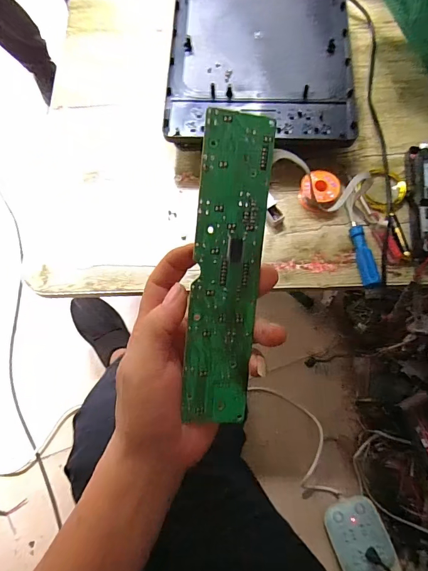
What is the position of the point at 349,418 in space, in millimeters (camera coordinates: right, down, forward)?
(328, 322, 898)

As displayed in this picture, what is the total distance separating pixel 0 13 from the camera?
3.355 ft

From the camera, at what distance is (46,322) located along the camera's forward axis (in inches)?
41.03

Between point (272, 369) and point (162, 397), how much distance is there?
804mm

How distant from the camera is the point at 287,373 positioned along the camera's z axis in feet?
3.227

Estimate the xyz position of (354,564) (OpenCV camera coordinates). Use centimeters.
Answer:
(29.6, 58.9, 78.1)

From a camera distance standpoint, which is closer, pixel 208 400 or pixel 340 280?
pixel 208 400

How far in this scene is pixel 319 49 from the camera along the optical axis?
1.950 ft

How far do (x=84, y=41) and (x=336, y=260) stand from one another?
620mm

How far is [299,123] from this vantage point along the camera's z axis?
55.4cm

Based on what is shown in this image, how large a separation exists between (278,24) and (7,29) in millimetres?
874

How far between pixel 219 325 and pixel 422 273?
38.2 cm

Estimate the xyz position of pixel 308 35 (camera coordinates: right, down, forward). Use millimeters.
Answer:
(156, -412, 609)

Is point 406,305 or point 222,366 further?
point 406,305

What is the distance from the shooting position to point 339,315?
37.36 inches

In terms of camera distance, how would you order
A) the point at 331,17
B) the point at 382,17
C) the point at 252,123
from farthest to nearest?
1. the point at 382,17
2. the point at 331,17
3. the point at 252,123

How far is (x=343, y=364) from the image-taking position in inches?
36.12

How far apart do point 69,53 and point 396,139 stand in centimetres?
61.3

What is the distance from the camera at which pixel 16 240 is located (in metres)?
1.069

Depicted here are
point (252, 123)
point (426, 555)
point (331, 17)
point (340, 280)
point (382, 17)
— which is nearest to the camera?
point (252, 123)

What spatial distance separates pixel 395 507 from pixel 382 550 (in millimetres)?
91

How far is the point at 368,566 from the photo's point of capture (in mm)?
776

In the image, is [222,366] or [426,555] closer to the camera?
[222,366]
